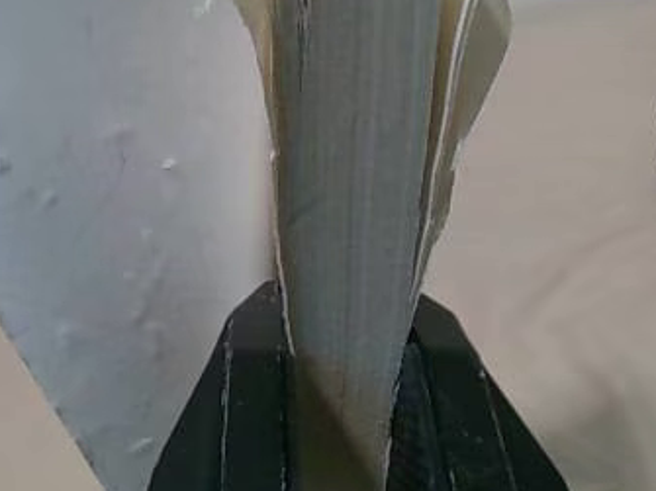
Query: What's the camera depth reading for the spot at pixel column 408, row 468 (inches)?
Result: 3.1 inches.
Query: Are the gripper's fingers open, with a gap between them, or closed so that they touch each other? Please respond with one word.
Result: Open
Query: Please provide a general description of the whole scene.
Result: Two black gripper fingers stand on either side of what appears to be a thick book, seen along the edges of its pages, with its outer sheets or covers curling outward. A grey, slightly bumpy surface lies to the left, and a smooth, pale beige surface fills the background on the right.
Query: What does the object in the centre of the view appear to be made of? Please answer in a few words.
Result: Layered sheets of paper
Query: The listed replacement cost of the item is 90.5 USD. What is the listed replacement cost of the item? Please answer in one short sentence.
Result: The listed replacement cost is 90.5 USD.
